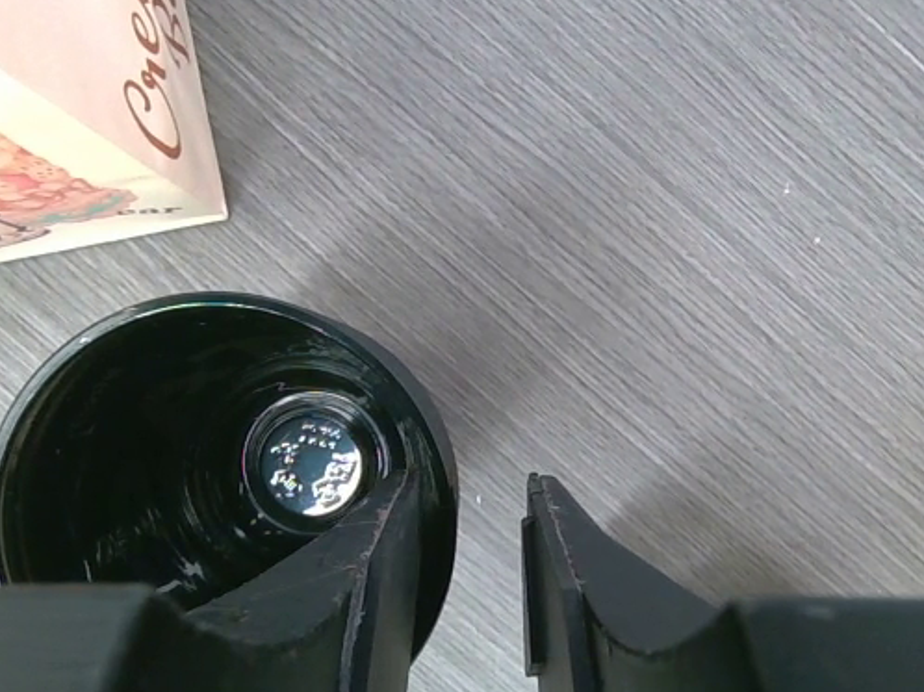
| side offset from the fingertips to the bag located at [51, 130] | left: 98 millimetres |
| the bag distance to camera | 166 millimetres |
